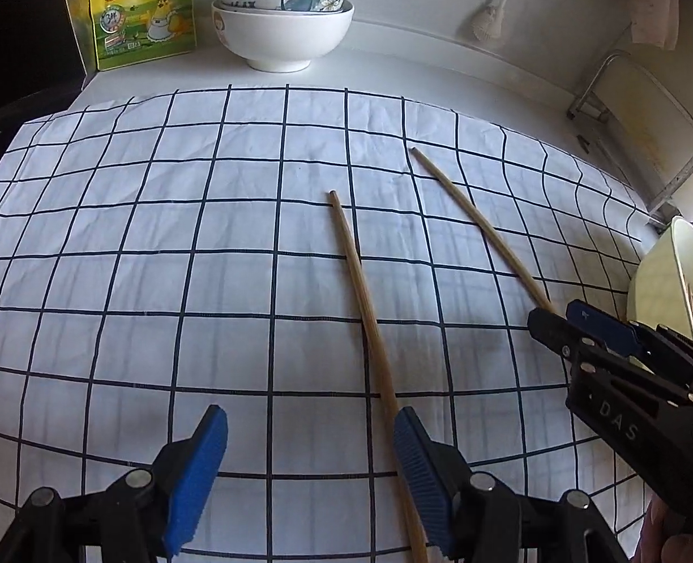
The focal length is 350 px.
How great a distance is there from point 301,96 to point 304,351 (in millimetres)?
205

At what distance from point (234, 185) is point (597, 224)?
342 mm

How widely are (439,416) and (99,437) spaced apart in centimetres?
17.3

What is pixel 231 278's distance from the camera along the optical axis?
0.180 m

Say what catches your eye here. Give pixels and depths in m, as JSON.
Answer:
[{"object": "checked cloth", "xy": [142, 285], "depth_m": 0.168}]

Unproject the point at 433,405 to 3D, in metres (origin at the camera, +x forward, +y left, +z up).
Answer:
(0.167, -0.046, -0.063)

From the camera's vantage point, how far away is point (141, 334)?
15.4 centimetres

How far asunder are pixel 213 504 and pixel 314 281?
125 millimetres

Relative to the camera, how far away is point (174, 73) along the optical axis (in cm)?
28.9

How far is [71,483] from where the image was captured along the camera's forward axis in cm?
10.7

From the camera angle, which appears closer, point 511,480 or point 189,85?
point 511,480

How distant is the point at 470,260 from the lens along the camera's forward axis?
8.68 inches

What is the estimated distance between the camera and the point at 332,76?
31.8cm

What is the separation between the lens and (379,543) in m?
0.126

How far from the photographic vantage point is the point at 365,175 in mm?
238

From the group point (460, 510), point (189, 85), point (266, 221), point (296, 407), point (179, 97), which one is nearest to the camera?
point (460, 510)

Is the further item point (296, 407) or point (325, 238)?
point (325, 238)

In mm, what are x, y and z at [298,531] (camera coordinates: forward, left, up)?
(124, 19, -110)
